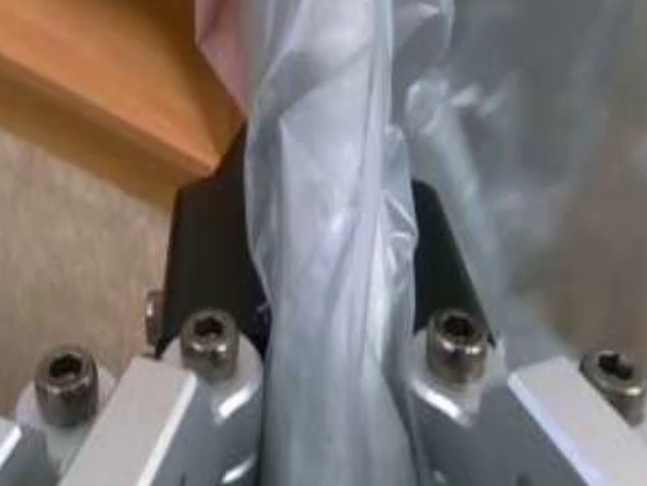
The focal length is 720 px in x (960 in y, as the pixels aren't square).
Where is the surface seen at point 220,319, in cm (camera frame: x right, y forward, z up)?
(-1.4, 9.9, -0.8)

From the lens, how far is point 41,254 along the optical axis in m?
0.46

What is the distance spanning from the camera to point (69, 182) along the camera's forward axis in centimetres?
49.6

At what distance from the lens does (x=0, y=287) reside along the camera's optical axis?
1.438 feet

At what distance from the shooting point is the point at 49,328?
17.73 inches

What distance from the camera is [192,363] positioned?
0.318ft

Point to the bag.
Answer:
[336,110]

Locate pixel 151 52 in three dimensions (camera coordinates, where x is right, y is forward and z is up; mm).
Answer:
(-125, 503, 104)

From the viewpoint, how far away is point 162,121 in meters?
0.48

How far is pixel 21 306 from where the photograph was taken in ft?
1.45

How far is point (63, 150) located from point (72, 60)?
60 millimetres

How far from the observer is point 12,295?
17.38 inches

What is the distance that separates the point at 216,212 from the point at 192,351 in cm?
2.9
